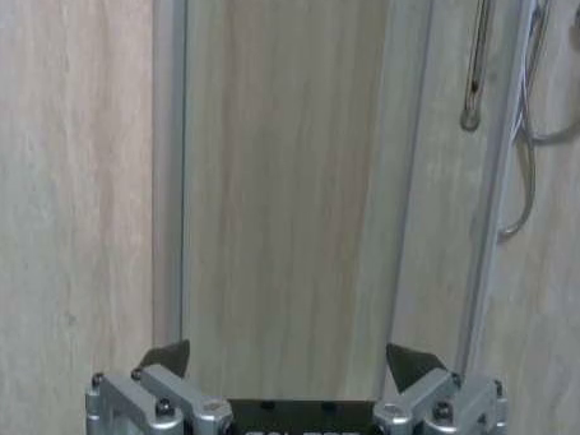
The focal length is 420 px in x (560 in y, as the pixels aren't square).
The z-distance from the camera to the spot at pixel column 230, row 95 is 66 centimetres.
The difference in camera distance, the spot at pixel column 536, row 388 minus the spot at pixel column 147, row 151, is 46 centimetres.
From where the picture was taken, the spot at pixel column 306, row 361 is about 103 centimetres away.
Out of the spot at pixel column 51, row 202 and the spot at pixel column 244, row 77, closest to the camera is the spot at pixel column 51, row 202.
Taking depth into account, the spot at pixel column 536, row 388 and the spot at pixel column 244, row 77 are 93 centimetres apart.
